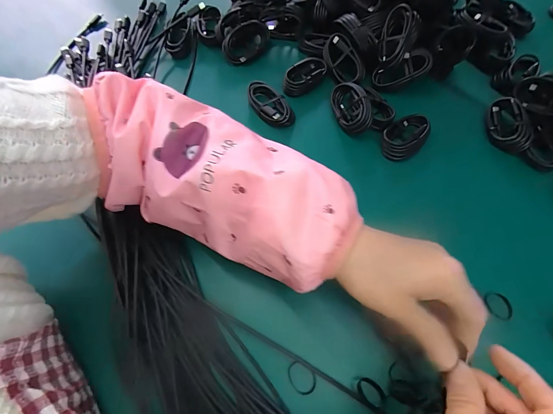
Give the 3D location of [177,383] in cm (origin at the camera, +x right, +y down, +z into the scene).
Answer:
(-8.5, 15.2, 24.3)

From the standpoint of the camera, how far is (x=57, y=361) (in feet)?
0.710

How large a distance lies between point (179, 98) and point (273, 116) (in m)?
0.165

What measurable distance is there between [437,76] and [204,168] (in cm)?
39.8

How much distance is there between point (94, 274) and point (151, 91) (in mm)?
214

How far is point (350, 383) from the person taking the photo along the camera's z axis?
259 mm

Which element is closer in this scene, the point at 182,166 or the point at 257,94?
the point at 182,166

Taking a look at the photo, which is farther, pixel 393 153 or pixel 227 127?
pixel 393 153

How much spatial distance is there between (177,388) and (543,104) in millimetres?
550

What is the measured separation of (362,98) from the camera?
1.178ft

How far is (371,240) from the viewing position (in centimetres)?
20.6

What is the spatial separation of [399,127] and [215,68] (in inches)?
11.02

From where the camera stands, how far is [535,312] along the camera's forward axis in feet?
1.071

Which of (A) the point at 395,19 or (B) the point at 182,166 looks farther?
(A) the point at 395,19

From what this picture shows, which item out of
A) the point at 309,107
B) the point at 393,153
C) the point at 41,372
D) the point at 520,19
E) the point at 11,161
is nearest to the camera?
the point at 11,161

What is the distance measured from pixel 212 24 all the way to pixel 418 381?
0.545m

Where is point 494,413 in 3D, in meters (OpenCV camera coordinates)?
(0.151, 0.143, 0.196)

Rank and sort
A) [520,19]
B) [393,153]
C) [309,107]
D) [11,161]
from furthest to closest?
[520,19] > [309,107] > [393,153] > [11,161]

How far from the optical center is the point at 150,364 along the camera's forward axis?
0.253 metres

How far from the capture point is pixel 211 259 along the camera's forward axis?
0.304 meters

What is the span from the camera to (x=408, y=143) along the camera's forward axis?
0.351 metres

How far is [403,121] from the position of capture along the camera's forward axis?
1.236ft

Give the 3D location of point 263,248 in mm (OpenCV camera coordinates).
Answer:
(-10, 31, 210)
